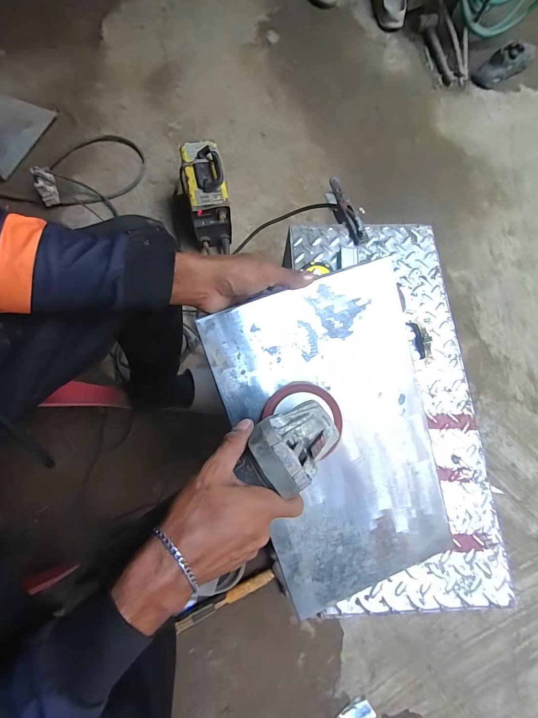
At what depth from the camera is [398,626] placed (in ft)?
2.387

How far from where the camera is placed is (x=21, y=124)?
3.199 ft

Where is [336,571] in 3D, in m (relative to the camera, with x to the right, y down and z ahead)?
(0.095, 0.300, 0.458)

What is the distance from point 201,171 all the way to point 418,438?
31.59 inches

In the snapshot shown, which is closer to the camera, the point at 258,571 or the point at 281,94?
the point at 258,571

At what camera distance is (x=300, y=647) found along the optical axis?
70.9 centimetres

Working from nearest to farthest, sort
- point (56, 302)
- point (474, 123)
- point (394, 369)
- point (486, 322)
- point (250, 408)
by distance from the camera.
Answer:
point (56, 302), point (250, 408), point (394, 369), point (486, 322), point (474, 123)

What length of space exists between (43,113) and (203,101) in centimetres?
53.9

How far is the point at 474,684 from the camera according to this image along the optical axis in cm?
71.4

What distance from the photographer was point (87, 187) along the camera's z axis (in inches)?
37.42

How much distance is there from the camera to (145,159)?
1.010m

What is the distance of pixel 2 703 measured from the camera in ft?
0.642

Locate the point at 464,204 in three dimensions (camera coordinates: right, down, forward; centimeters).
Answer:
(65.5, -52.3, 107.3)

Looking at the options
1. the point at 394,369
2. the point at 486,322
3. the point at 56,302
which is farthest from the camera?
the point at 486,322

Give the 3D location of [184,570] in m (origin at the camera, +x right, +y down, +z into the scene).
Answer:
(-0.064, 0.160, 0.241)

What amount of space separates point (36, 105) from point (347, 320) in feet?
4.423

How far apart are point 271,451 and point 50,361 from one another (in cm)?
27.2

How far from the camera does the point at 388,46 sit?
3.955 ft

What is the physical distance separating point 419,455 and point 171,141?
1.182m

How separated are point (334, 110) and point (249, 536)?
55.16 inches

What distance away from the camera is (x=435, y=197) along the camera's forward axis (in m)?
1.095

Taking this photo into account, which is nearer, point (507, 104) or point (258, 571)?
point (258, 571)
